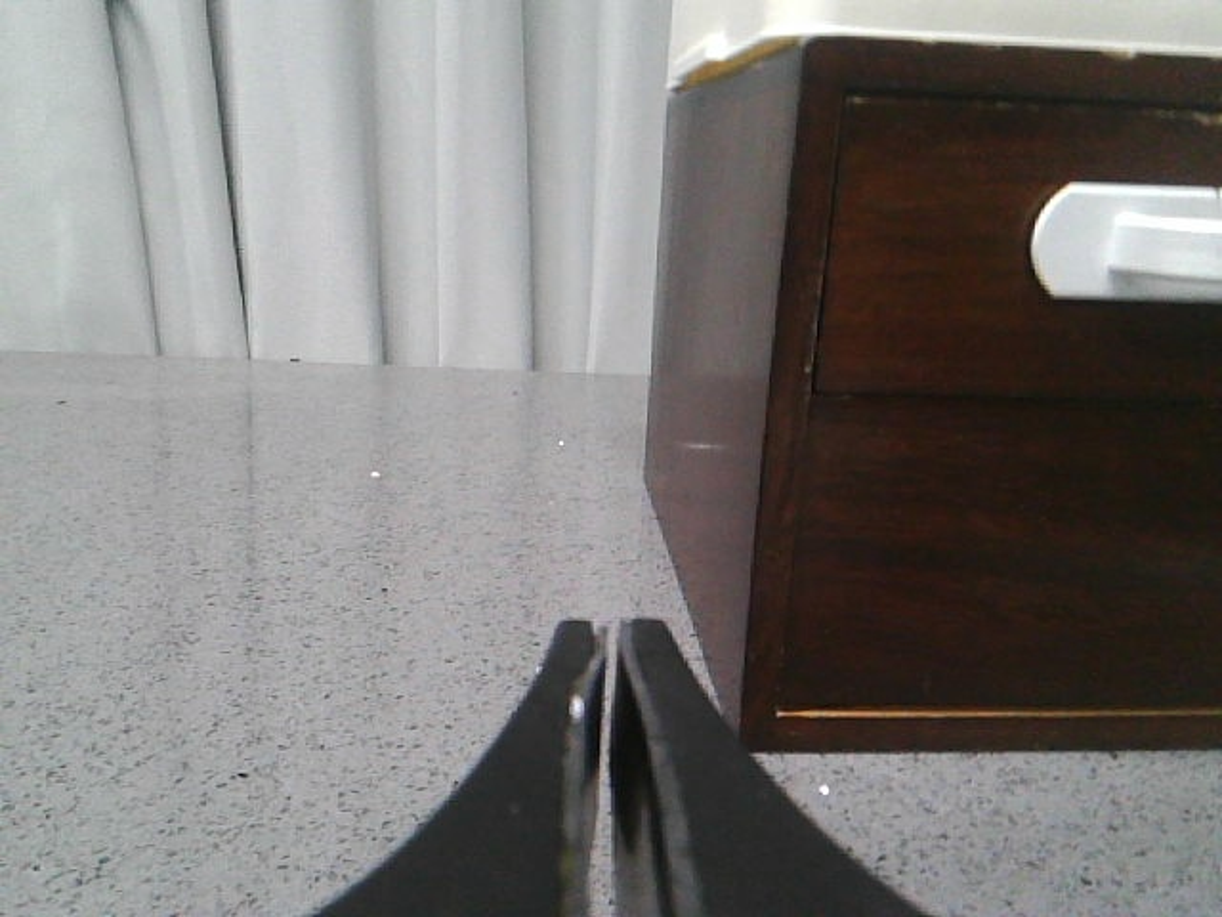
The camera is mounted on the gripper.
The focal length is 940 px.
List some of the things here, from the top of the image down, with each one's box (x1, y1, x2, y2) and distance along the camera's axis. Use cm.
- white curtain: [0, 0, 670, 373], 74.0 cm
- dark brown wooden cabinet: [645, 38, 1222, 749], 28.0 cm

